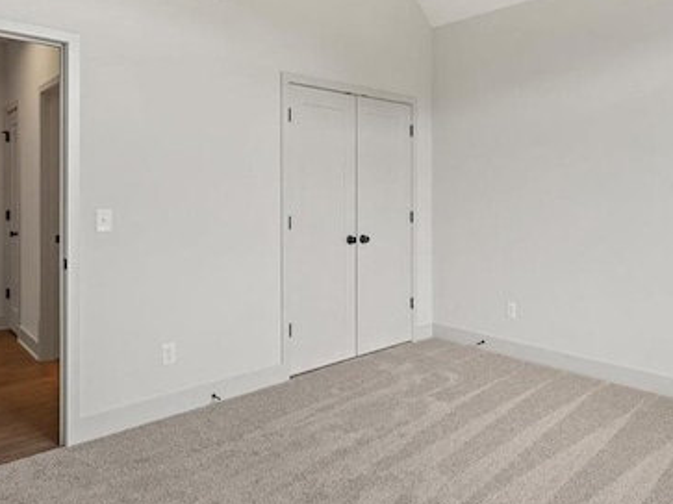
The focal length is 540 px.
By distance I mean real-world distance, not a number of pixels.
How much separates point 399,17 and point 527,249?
2.29 metres

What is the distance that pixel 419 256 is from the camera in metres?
4.93

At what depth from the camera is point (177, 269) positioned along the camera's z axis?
354cm

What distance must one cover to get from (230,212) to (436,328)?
2.31 m

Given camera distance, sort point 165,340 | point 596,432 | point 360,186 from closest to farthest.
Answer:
1. point 596,432
2. point 165,340
3. point 360,186

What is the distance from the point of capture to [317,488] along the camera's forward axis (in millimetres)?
2630

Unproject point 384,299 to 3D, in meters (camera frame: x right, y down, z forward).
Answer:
(0.44, 0.40, 4.72)

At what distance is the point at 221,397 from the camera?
12.4 ft

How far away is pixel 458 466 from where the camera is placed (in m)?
2.72

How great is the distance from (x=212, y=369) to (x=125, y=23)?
85.4 inches

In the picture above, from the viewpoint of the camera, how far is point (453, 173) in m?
4.75

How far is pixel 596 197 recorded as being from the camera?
3.66 meters

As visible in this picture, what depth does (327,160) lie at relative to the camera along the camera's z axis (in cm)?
422

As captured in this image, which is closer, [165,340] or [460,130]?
[165,340]

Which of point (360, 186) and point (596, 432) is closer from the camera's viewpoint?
point (596, 432)

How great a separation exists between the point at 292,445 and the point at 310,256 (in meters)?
1.51

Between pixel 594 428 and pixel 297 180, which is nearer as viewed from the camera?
pixel 594 428

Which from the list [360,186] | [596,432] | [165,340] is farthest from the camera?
[360,186]

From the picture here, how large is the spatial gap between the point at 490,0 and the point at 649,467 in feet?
11.6

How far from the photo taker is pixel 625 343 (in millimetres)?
3609

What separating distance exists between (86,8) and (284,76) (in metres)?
1.26

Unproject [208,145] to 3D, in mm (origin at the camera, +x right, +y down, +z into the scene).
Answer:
(-792, -692, 3572)

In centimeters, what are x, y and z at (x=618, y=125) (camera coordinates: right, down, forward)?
(198, -89, 348)
